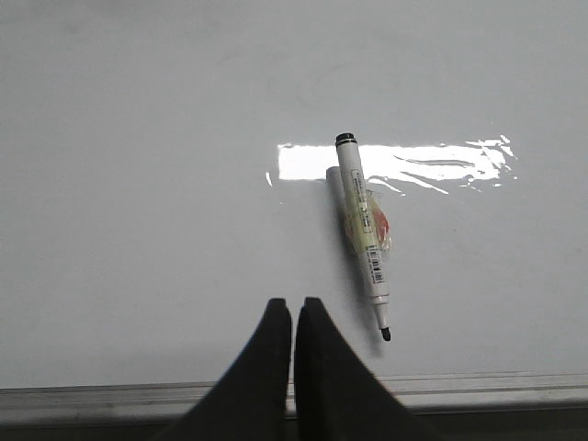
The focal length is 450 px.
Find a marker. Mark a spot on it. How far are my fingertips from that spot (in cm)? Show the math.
Where the fingertips would meet: pixel (293, 330), depth ≈ 11.6 cm
Marker: pixel (364, 233), depth ≈ 29.1 cm
Ahead = object depth - fingertip depth = 29.1 - 11.6 = 17.5 cm
Right of the fingertips ≈ 4.5 cm
Down from the fingertips ≈ -1.3 cm
Distance = √(ahead² + right² + down²) = √(17.5² + 4.5² + (-1.3)²) = 18.1 cm
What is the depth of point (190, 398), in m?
0.263
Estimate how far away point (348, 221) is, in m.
0.302
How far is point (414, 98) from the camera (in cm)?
36.3
